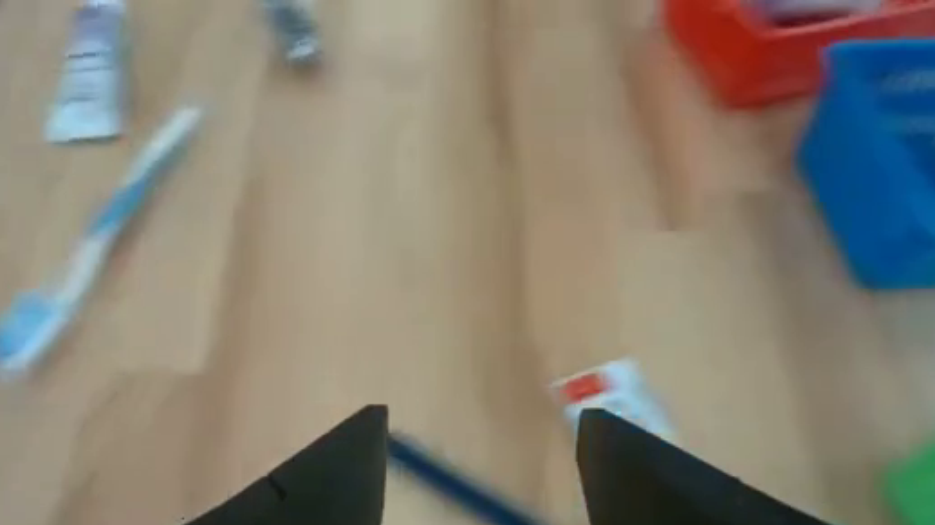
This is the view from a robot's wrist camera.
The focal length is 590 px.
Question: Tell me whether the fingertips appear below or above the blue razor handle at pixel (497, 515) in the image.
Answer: above

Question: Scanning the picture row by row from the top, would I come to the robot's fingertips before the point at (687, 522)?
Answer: yes

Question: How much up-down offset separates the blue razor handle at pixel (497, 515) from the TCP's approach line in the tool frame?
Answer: down: 0.09 m

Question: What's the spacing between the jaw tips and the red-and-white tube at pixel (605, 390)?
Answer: 0.14 m

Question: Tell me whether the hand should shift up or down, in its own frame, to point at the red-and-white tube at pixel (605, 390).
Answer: down

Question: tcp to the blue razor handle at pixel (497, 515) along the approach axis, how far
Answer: 0.09 m

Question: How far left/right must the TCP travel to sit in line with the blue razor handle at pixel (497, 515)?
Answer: right: 0.01 m

